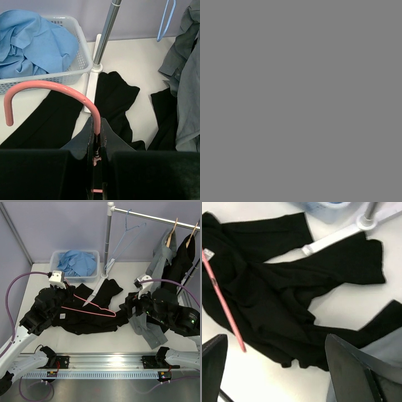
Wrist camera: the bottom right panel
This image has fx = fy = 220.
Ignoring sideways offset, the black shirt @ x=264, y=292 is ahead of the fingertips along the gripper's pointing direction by 25.4 centimetres.
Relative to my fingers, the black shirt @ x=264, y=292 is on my left.
